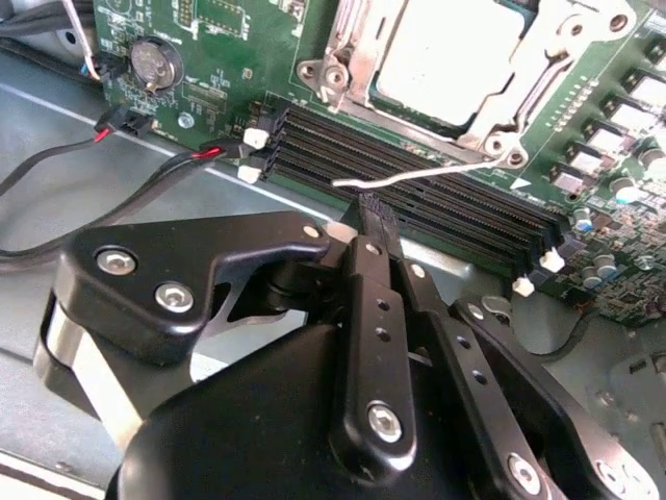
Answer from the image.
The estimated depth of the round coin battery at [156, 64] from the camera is seven inches.
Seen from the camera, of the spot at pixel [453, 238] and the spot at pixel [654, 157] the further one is the spot at pixel [453, 238].
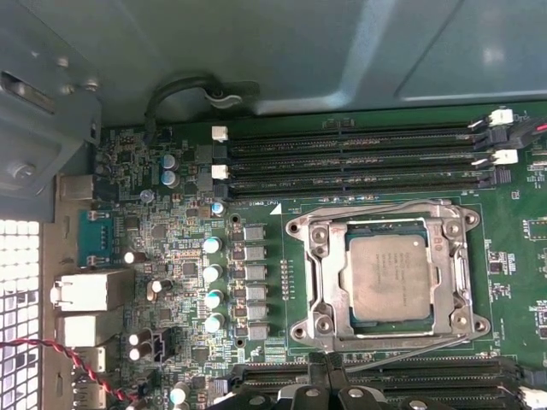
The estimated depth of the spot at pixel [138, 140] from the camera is eight inches.
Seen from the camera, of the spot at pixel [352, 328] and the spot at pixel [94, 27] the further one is the spot at pixel [352, 328].
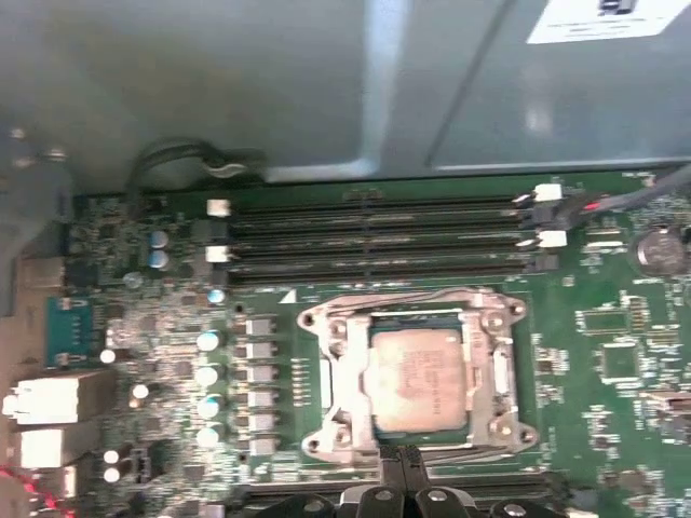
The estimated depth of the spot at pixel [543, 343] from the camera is eight inches.
